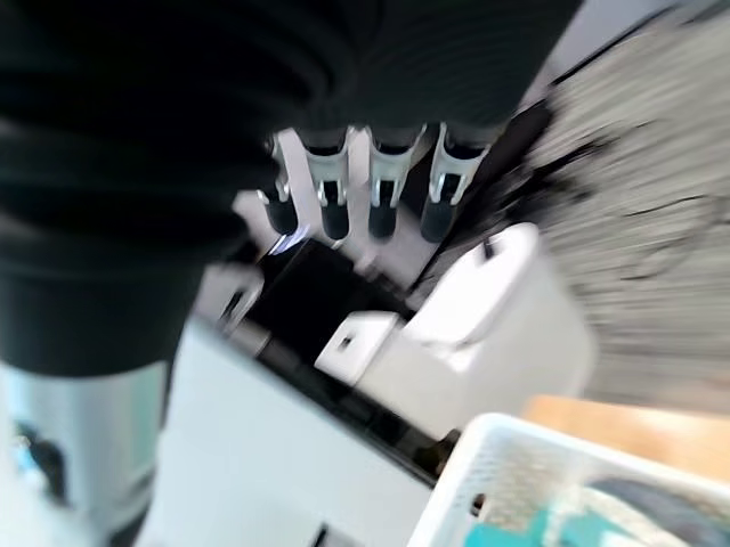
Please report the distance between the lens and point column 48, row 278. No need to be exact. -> Its depth is about 5 centimeters.
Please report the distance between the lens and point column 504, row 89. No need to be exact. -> Its depth is about 7 centimeters.
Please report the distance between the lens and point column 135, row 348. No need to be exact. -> Its depth is about 6 centimeters.
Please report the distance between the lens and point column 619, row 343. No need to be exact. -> Its depth is about 117 centimeters.
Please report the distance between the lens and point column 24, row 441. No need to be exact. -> Its depth is about 7 centimeters.
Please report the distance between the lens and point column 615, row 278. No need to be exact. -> Its depth is about 135 centimeters.
